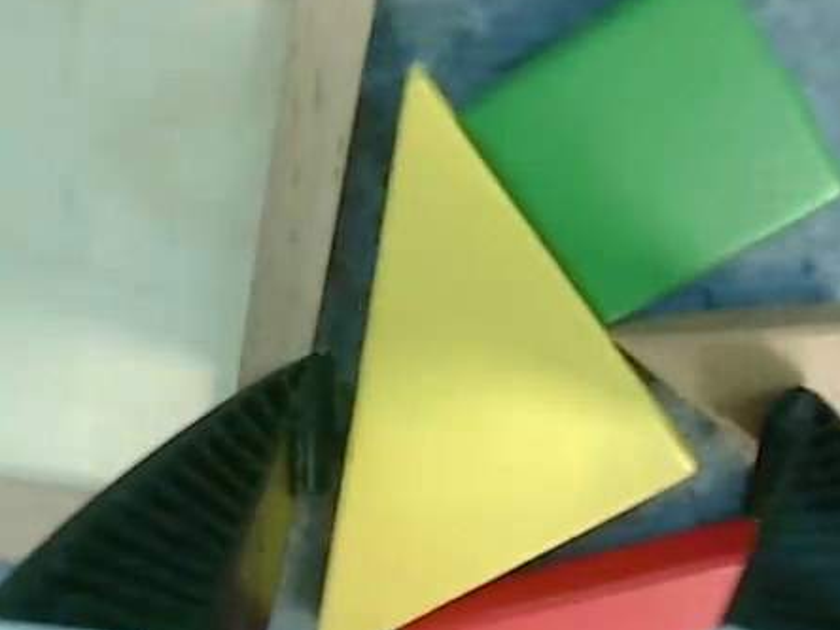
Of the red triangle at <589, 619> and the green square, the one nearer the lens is the green square.
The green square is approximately 34 millimeters in width.
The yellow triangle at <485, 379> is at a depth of 115 millimeters.
